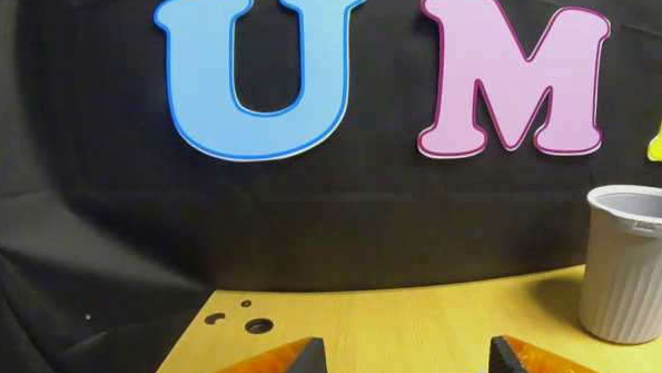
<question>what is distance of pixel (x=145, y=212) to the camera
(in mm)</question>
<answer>630mm</answer>
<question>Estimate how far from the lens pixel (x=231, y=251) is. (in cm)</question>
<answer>66.7cm</answer>
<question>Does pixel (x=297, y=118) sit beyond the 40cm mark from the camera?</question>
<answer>yep</answer>
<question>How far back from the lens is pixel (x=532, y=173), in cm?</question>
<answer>58.7cm</answer>
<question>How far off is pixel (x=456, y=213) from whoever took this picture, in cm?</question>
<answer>62.1cm</answer>
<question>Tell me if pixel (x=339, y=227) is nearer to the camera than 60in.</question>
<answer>yep</answer>
